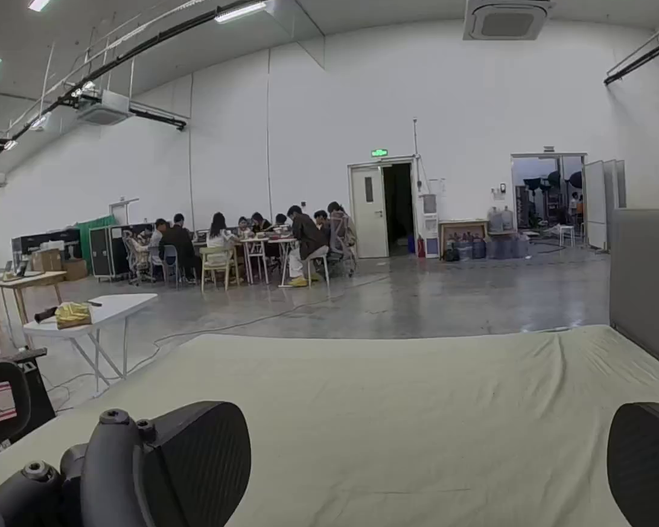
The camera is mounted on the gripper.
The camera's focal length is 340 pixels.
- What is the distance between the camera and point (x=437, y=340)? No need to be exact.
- Roughly 1.3 m from the viewpoint.
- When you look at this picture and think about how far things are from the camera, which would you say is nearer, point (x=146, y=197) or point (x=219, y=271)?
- I'd say point (x=219, y=271).
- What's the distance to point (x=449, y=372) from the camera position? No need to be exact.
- I'd estimate 1.0 m.
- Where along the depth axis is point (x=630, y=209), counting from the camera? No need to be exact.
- That's 0.9 m.
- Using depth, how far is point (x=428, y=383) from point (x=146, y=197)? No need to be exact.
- ~10.1 m
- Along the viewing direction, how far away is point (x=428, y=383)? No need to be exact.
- 1.0 m or so.
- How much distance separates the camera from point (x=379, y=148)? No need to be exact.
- Approximately 6.9 m.
